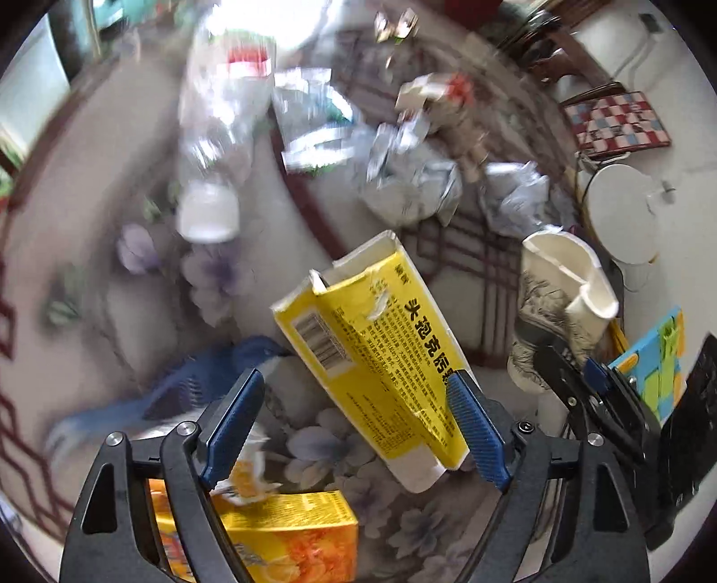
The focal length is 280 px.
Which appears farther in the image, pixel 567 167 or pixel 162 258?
pixel 567 167

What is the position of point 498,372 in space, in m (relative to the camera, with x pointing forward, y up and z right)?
(0.191, -0.062, 0.115)

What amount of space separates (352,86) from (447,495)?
340mm

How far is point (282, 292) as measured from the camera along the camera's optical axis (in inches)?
5.70

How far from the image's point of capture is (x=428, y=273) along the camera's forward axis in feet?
0.587

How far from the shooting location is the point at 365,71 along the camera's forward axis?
194mm

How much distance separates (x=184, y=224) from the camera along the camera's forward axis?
0.388 feet

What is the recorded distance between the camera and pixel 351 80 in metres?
0.186

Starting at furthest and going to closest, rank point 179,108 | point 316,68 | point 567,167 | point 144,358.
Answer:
point 567,167, point 316,68, point 179,108, point 144,358

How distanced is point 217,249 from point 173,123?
10.6 cm

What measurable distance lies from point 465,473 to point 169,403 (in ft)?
0.691

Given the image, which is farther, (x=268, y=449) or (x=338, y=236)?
(x=338, y=236)

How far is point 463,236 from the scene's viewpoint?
0.644ft

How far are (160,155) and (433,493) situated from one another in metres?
0.299

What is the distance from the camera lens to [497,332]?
196 mm

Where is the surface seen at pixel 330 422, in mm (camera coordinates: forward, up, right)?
(143, -72, -13)

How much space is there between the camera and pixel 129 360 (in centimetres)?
10.9
